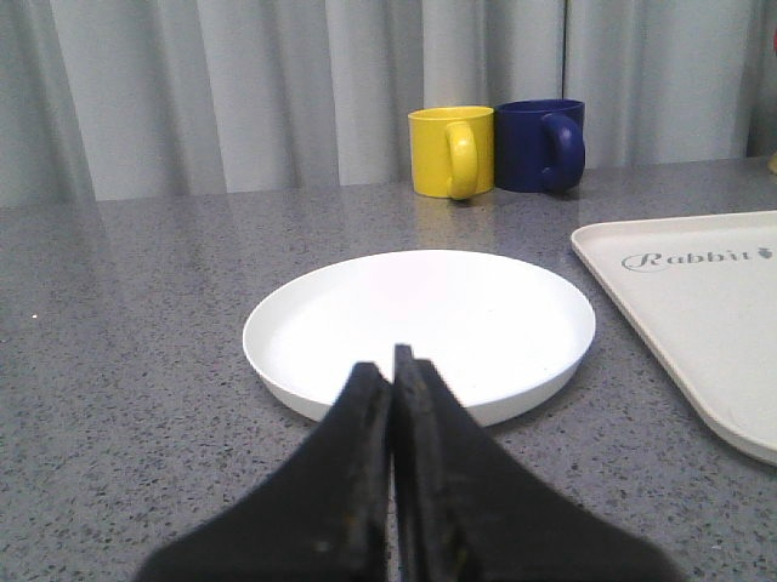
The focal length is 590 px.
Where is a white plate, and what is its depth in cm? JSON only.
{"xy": [419, 309], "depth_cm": 37.0}
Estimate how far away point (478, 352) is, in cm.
31.6
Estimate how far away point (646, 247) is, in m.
0.432
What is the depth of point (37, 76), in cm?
68.1
